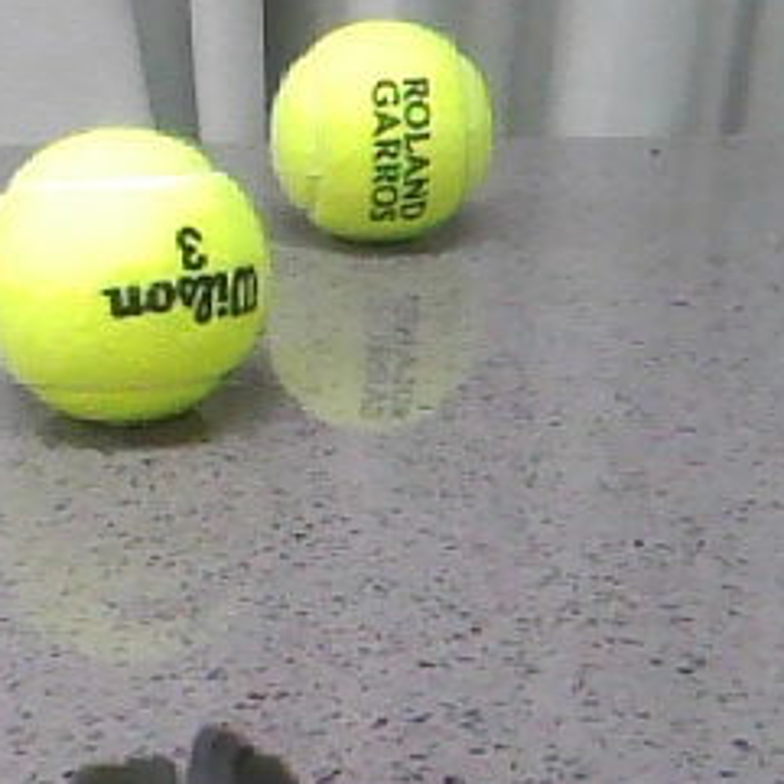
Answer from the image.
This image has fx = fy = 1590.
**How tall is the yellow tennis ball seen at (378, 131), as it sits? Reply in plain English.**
It's 2.4 in tall.

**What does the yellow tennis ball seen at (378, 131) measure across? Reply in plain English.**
Something like 2.6 in.

